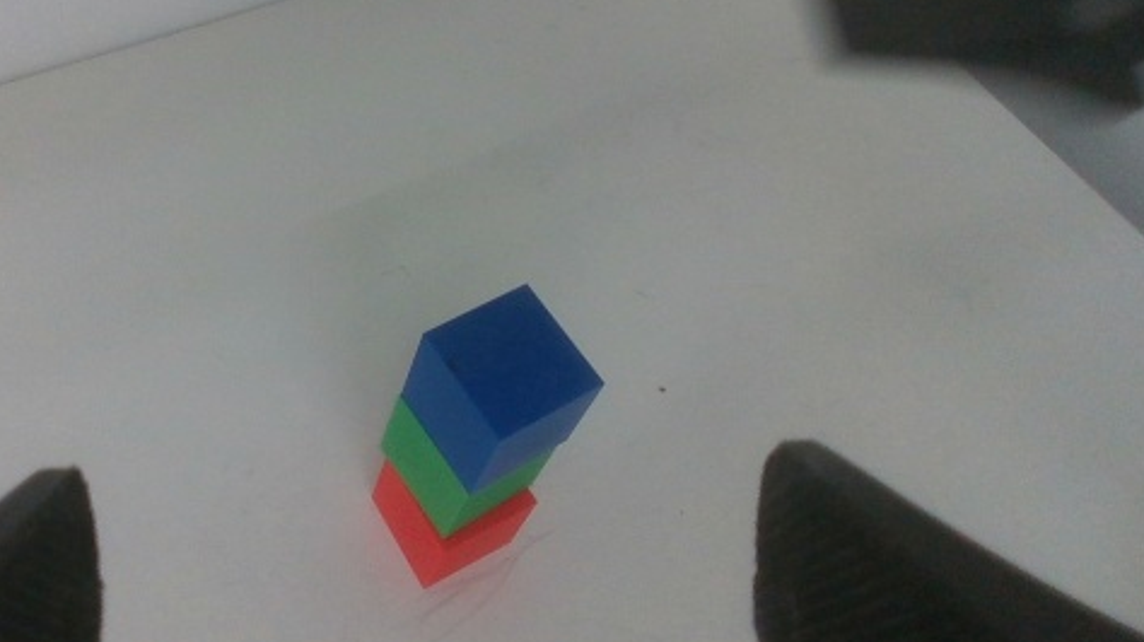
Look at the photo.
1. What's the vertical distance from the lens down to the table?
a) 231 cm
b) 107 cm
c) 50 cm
c
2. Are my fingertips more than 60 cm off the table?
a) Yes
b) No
b
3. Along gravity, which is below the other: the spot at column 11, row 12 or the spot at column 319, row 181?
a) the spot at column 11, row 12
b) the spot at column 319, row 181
b
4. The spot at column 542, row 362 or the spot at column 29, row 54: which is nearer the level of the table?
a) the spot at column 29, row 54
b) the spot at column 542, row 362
a
